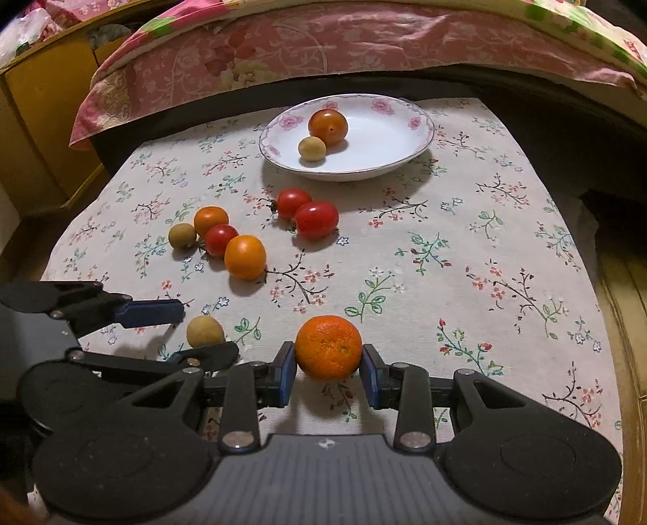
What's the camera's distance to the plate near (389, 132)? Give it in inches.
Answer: Depth: 12.1 in.
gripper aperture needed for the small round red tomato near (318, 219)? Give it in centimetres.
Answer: Roughly 3.3 cm.
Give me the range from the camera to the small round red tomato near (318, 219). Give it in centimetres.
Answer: It's 22.5 cm away.
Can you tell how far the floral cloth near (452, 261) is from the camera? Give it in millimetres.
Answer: Approximately 212 mm.
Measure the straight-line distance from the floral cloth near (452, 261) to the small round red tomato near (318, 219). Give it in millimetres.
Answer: Roughly 106 mm in a straight line.
